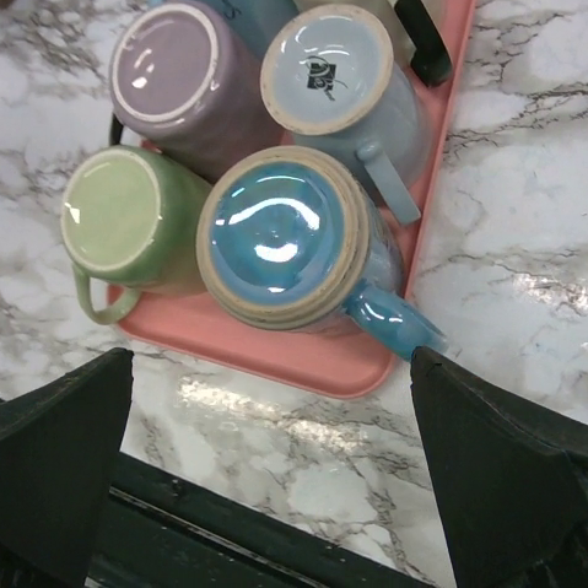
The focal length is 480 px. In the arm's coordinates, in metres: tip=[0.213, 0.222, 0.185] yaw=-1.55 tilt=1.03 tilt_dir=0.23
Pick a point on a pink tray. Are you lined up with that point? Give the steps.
Pink tray: pixel (350, 366)
Where the gripper would land if it went straight down: (367, 356)
Error right in the picture ≈ -0.011 m
Error up in the picture ≈ -0.006 m
Picture right, in the arm's axes = (cos(yaw), sin(yaw)) = (cos(-1.55), sin(-1.55)) = (0.021, -1.000)
Picture up, in the arm's axes = (-sin(yaw), cos(yaw)) = (1.000, 0.021)
Move = error right × picture right + error up × picture up = -0.011 × (0.021, -1.000) + (-0.006) × (1.000, 0.021) = (-0.006, 0.011) m
Goal = tip + move = (0.213, 0.222) + (-0.006, 0.011) = (0.207, 0.233) m
Distance to move = √((-0.006)² + 0.011²) = 0.013 m
Lined up (within 0.02 m)? 0.013 < 0.02, so yes
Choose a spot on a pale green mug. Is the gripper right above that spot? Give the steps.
Pale green mug: pixel (131, 201)
Where the gripper would land if it went straight down: (367, 356)
Error right in the picture ≈ -0.113 m
Error up in the picture ≈ 0.087 m
Picture right, in the arm's axes = (cos(yaw), sin(yaw)) = (cos(-1.55), sin(-1.55)) = (0.021, -1.000)
Picture up, in the arm's axes = (-sin(yaw), cos(yaw)) = (1.000, 0.021)
Move = error right × picture right + error up × picture up = -0.113 × (0.021, -1.000) + 0.087 × (1.000, 0.021) = (0.085, 0.115) m
Goal = tip + move = (0.213, 0.222) + (0.085, 0.115) = (0.298, 0.337) m
Distance to move = √(0.085² + 0.115²) = 0.143 m
Lined up (within 0.02 m)? 0.143 ≥ 0.02, so no
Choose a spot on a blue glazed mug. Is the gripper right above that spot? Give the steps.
Blue glazed mug: pixel (298, 255)
Where the gripper would land if it went straight down: (367, 356)
Error right in the picture ≈ -0.007 m
Error up in the picture ≈ 0.043 m
Picture right, in the arm's axes = (cos(yaw), sin(yaw)) = (cos(-1.55), sin(-1.55)) = (0.021, -1.000)
Picture up, in the arm's axes = (-sin(yaw), cos(yaw)) = (1.000, 0.021)
Move = error right × picture right + error up × picture up = -0.007 × (0.021, -1.000) + 0.043 × (1.000, 0.021) = (0.043, 0.008) m
Goal = tip + move = (0.213, 0.222) + (0.043, 0.008) = (0.256, 0.230) m
Distance to move = √(0.043² + 0.008²) = 0.044 m
Lined up (within 0.02 m)? 0.044 ≥ 0.02, so no
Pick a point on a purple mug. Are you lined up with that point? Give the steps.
Purple mug: pixel (183, 75)
Where the gripper would land if it went straight down: (367, 356)
Error right in the picture ≈ -0.083 m
Error up in the picture ≈ 0.158 m
Picture right, in the arm's axes = (cos(yaw), sin(yaw)) = (cos(-1.55), sin(-1.55)) = (0.021, -1.000)
Picture up, in the arm's axes = (-sin(yaw), cos(yaw)) = (1.000, 0.021)
Move = error right × picture right + error up × picture up = -0.083 × (0.021, -1.000) + 0.158 × (1.000, 0.021) = (0.156, 0.086) m
Goal = tip + move = (0.213, 0.222) + (0.156, 0.086) = (0.369, 0.308) m
Distance to move = √(0.156² + 0.086²) = 0.178 m
Lined up (within 0.02 m)? 0.178 ≥ 0.02, so no
